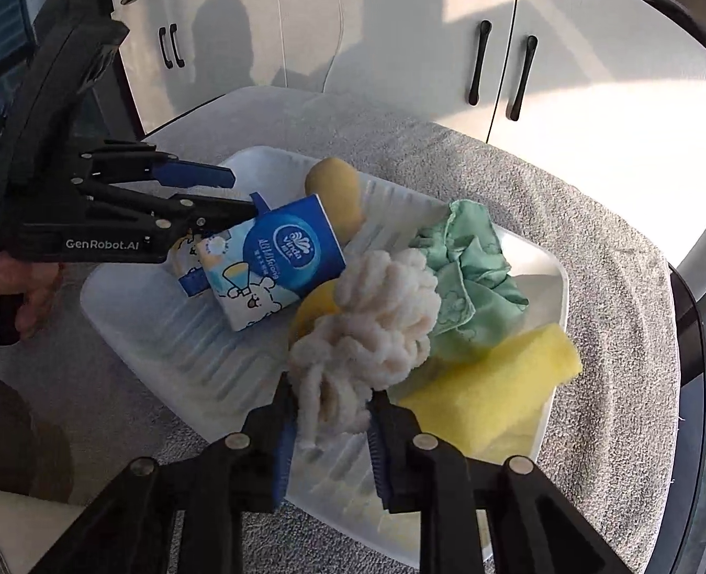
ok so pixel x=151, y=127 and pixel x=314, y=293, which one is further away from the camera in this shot pixel x=151, y=127
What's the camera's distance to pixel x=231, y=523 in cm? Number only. 4.8
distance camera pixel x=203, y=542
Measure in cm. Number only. 4.1
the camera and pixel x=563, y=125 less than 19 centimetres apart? No.
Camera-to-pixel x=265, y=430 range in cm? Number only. 8.0
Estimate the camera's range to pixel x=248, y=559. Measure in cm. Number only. 10.4
